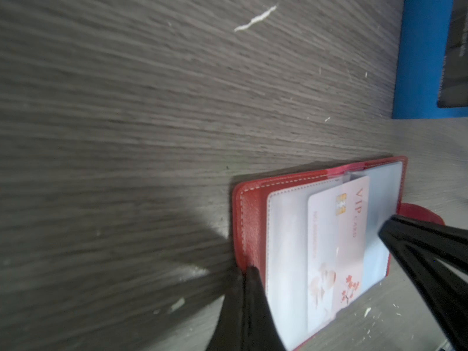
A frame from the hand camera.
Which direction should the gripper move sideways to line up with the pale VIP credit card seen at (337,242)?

right

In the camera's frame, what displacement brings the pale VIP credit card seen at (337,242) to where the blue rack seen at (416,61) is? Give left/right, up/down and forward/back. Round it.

right 2 inches, then up 4 inches, then forward 0 inches

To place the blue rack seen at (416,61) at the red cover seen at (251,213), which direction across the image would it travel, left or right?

left

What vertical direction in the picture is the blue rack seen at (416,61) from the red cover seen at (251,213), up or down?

up

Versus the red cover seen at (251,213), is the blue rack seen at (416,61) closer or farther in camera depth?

farther

